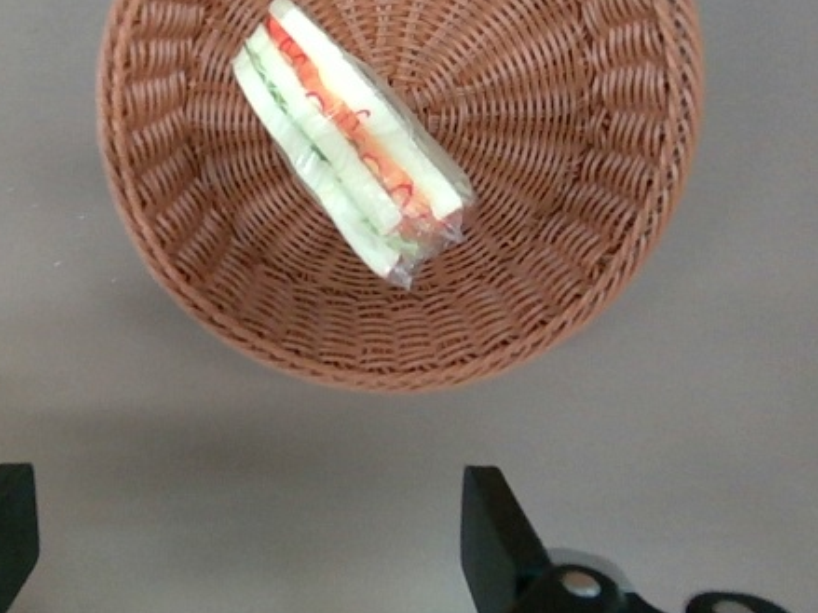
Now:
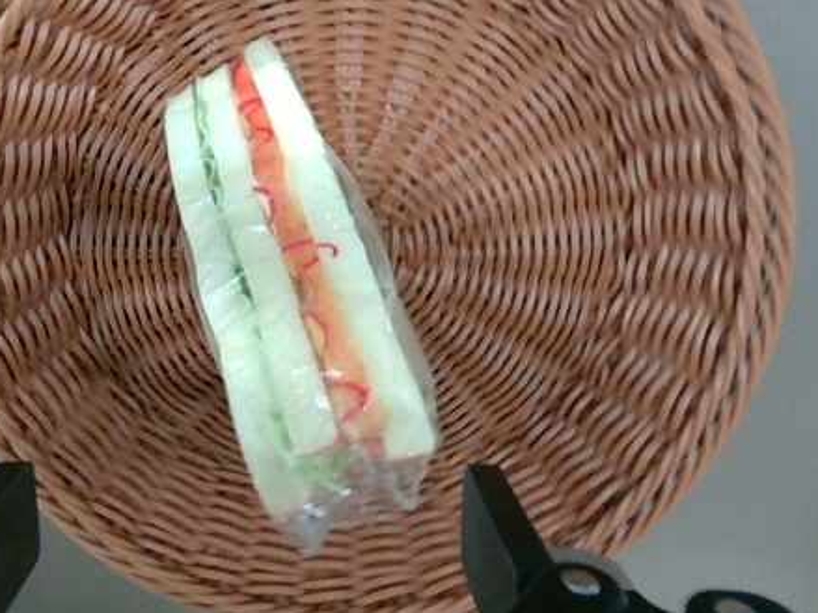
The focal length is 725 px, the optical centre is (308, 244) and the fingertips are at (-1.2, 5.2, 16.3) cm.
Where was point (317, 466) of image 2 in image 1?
[397, 237]
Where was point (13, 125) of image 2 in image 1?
[144, 116]
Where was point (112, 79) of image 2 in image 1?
[191, 62]
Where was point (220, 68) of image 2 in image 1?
[258, 26]
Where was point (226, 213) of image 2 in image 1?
[295, 117]
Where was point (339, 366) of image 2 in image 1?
[391, 177]
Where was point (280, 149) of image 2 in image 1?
[313, 64]
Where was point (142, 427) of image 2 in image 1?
[295, 289]
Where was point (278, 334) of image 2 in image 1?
[348, 172]
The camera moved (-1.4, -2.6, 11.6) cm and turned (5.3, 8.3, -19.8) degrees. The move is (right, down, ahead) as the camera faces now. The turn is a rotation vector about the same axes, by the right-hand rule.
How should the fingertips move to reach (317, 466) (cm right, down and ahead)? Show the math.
In image 1: (397, 237)
Lens distortion: small
With the camera's turn undone = (397, 237) rotated by (-5.3, -8.3, 19.8) degrees = (279, 315)
Disparity in y = 315 − 466 = -151 px
Pixels from centre = 315 − 244 = 71 px
Depth = (focal length × move down − pixels from centre × move ahead) / disparity = (725 × (-2.6) − 71 × 11.6) / (-151) = (-1885 − 823.6) / (-151) = -2708.6 / (-151) = 17.9 cm
Right of the camera = (x − centre x) × depth / focal length = (317 − 308) × 17.9 / 725 = 0.2 cm
Down from the camera = (y − centre y) × depth / focal length = (466 − 244) × 17.9 / 725 = 5.5 cm
From the fingertips = (right, down, depth) − fingertips = (0.2, 5.5, 17.9) − (-1.2, 5.2, 16.3) = (1.4, 0.3, 1.6) cm
Between the fingers? maybe
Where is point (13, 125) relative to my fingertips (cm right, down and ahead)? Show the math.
In image 1: (144, 116)
Lens distortion: small
With the camera's turn undone = (144, 116) rotated by (-5.3, -8.3, 19.8) degrees = (79, 112)
Disparity in x = 79 − 13 = 66 px
Pixels from centre = 79 − 308 = -229 px
Depth = (focal length × move right − pixels from centre × move ahead) / disparity = (725 × (-1.4) − (-229) × 11.6) / 66 = (-1015 − (-2656.4)) / 66 = 1641.4 / 66 = 24.9 cm
Right of the camera = (x − centre x) × depth / focal length = (13 − 308) × 24.9 / 725 = -10.1 cm
Down from the camera = (y − centre y) × depth / focal length = (125 − 244) × 24.9 / 725 = -4.1 cm
From the fingertips = (right, down, depth) − fingertips = (-10.1, -4.1, 24.9) − (-1.2, 5.2, 16.3) = (-8.9, -9.3, 8.6) cm
Between the fingers? no
